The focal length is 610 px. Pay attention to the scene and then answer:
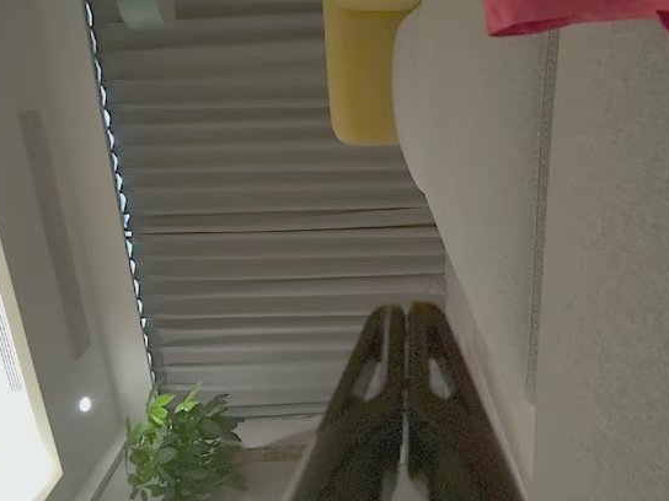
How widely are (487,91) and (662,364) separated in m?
0.478

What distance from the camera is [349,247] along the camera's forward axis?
383.5 centimetres

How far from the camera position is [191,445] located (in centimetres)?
341.8

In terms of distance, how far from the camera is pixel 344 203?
147.60 inches

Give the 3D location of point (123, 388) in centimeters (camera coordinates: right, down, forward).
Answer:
(-142.0, 94.4, 425.3)

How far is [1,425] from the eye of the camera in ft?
10.881

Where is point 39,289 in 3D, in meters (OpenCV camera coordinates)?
(-1.621, 0.219, 3.536)

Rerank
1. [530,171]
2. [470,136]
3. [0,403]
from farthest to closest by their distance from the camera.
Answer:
1. [0,403]
2. [470,136]
3. [530,171]

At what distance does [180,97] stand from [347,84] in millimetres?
1300

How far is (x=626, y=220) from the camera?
0.237 metres

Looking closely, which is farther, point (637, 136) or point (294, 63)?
point (294, 63)

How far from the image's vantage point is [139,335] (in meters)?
4.107

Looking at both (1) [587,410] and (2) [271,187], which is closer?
(1) [587,410]

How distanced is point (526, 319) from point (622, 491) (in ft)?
1.200

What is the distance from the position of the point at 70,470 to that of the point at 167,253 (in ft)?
4.623

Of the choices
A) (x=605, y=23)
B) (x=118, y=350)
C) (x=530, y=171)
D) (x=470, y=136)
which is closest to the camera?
(x=605, y=23)

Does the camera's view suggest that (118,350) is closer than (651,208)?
No

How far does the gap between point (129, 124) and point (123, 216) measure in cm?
56.1

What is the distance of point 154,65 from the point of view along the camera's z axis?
11.765 ft

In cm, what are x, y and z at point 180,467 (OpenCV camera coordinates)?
(-83.6, 118.8, 337.0)

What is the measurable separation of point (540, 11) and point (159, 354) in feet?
13.884

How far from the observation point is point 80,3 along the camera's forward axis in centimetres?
348.4

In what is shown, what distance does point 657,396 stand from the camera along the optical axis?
21.1 cm
